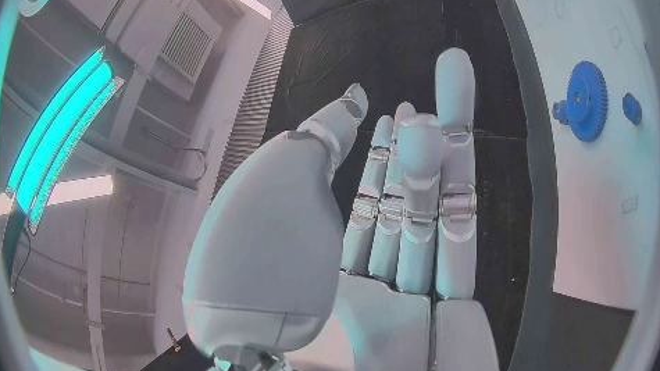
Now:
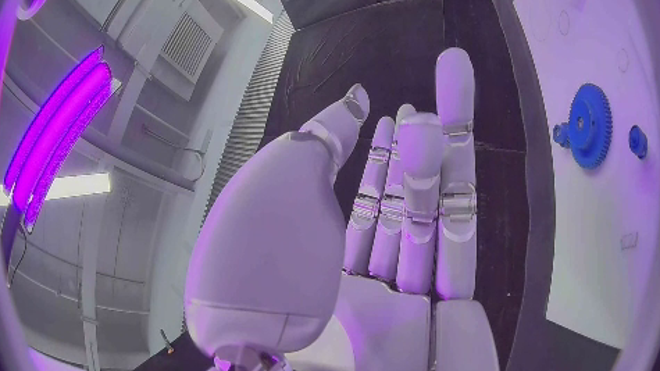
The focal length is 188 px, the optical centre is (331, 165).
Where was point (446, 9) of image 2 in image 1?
[445, 0]
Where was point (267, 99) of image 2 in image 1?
[268, 95]
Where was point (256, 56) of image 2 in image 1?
[255, 53]
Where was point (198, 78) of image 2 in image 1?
[197, 77]
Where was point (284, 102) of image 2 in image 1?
[285, 97]
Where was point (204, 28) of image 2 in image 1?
[203, 27]
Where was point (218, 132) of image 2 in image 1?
[220, 131]
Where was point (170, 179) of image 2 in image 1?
[172, 180]
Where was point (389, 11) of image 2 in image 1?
[388, 4]
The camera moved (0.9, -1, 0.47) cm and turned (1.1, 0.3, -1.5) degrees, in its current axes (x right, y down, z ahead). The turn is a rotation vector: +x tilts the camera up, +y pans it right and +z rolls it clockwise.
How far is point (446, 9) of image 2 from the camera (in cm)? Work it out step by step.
Match in image 1: (445, 0)
Lens distortion: too large to triangulate
Depth ≈ 76.5 cm
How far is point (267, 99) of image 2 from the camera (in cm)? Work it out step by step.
Match in image 1: (268, 95)
Lens distortion: too large to triangulate
Depth ≈ 128.9 cm
